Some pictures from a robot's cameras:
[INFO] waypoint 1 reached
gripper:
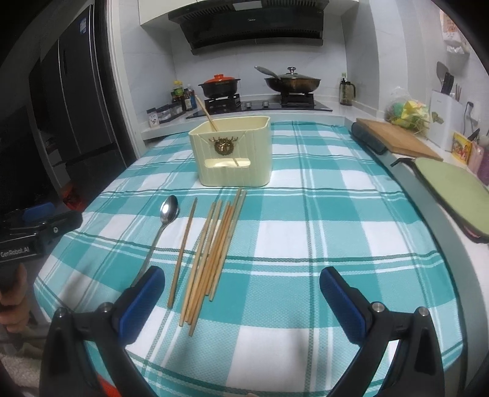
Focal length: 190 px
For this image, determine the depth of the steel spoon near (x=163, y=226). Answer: ~32.2 cm
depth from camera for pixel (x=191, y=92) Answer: ~111.2 cm
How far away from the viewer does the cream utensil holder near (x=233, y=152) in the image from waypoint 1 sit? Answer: ~34.4 cm
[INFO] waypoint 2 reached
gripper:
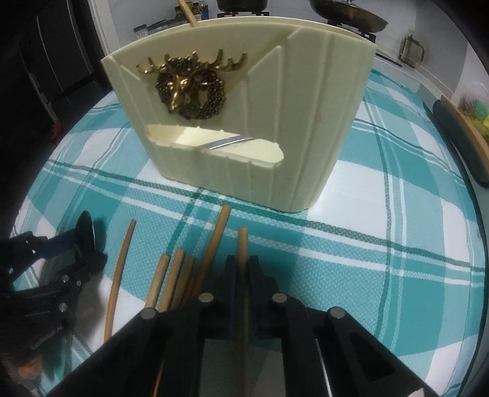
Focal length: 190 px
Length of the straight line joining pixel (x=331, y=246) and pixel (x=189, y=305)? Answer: ~10.4 cm
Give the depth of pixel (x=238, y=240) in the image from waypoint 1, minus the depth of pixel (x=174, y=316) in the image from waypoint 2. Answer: 21.7 cm
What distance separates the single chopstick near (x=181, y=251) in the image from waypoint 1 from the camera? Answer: ~26.7 cm
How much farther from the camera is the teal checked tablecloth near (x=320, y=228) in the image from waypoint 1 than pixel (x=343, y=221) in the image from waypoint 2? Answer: 14.2 cm
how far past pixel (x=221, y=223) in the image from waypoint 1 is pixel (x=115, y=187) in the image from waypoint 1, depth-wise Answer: ~18.5 cm
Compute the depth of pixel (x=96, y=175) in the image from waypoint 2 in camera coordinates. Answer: ~18.1 cm
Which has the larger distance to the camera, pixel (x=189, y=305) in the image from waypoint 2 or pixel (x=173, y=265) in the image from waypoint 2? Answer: Pixel (x=173, y=265) in the image from waypoint 2
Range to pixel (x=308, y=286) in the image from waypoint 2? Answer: ~11.3 cm
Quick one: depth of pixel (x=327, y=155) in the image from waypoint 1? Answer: ~47.0 cm
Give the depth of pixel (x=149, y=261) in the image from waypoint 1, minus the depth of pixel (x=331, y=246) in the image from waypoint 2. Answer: 13.9 cm
